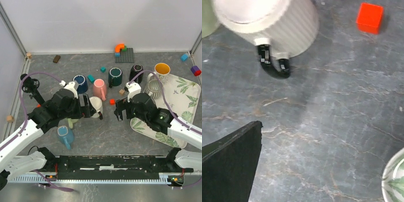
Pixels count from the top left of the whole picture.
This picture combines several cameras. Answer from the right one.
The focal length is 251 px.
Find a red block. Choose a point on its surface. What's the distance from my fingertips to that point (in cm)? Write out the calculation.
Where the fingertips would meet: pixel (332, 126), depth ≈ 15.0 cm
Red block: pixel (370, 18), depth ≈ 28.2 cm
Forward = object depth - fingertip depth = 28.2 - 15.0 = 13.2 cm
Right of the fingertips ≈ 4.1 cm
Down from the fingertips ≈ -10.7 cm
Straight-line distance = sqrt(forward^2 + right^2 + down^2) = sqrt(13.2^2 + 4.1^2 + (-10.7)^2) = 17.5 cm
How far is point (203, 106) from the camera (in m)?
0.338
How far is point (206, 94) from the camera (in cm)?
33.9
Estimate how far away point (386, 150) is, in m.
0.291
